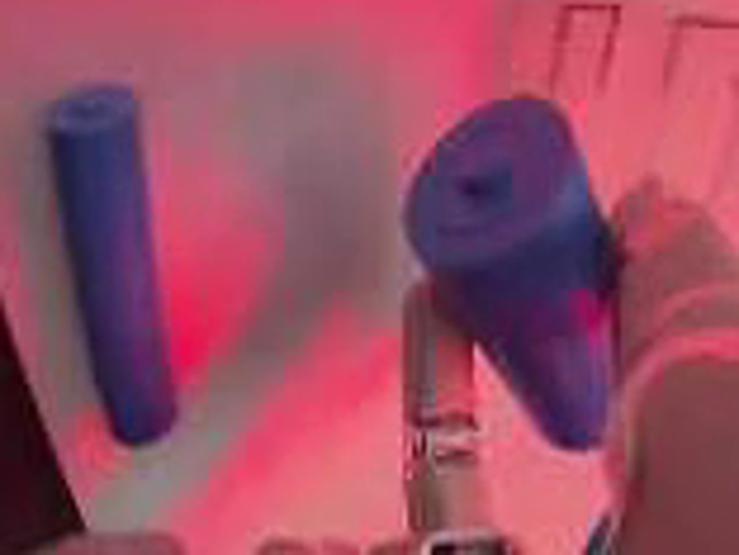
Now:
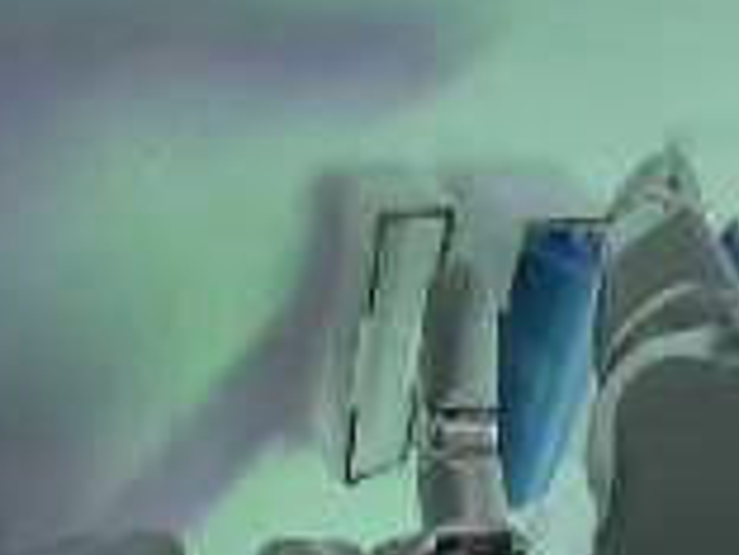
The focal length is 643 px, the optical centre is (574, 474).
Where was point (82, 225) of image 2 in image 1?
[313, 5]
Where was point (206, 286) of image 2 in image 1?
[410, 67]
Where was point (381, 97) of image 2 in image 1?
out of view
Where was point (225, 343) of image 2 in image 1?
[423, 121]
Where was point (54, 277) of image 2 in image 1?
[287, 51]
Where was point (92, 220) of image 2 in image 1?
[321, 2]
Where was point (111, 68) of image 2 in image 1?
out of view
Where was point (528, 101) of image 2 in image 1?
out of view
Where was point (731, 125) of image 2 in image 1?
out of view
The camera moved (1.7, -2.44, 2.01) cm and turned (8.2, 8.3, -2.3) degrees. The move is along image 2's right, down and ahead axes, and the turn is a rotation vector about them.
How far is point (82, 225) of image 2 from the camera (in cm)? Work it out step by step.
In image 1: (313, 5)
Lens distortion: too large to triangulate
Estimated depth ~ 7.8 cm
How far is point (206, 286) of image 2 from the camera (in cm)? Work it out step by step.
In image 1: (410, 67)
Lens distortion: too large to triangulate
Estimated depth ~ 10.2 cm
